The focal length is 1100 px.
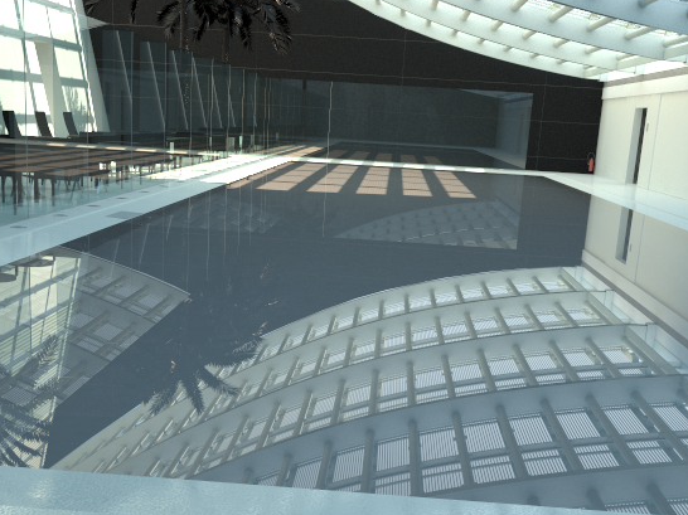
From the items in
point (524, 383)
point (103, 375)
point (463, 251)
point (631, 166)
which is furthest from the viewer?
point (631, 166)

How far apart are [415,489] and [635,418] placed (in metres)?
1.97

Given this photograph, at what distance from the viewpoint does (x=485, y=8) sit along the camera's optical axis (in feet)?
94.3

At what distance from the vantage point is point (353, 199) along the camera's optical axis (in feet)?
71.9

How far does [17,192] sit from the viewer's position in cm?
1377

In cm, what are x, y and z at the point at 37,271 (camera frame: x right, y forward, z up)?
(-282, 1019, -13)

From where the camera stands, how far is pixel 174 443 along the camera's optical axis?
507 cm

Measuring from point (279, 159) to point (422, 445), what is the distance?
112ft

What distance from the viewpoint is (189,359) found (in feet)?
22.6

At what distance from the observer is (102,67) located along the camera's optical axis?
17666 millimetres

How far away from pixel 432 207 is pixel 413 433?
15.8 m

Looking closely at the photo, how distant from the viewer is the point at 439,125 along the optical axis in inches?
1590

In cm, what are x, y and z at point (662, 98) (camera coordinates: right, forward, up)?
(887, 3218, 432)

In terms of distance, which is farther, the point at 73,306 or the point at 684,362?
the point at 73,306

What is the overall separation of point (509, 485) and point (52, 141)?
460 inches

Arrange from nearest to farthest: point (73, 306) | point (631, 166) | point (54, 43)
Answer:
point (73, 306)
point (54, 43)
point (631, 166)

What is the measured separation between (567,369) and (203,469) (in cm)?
332

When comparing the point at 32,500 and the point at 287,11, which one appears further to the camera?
the point at 287,11

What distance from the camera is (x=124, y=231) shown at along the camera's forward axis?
13963mm

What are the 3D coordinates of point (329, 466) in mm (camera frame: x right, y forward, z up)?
(-64, 4872, -933)

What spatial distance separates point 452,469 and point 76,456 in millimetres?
1701

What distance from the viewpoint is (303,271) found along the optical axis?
37.0 feet

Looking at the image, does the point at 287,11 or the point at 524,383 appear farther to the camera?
the point at 287,11
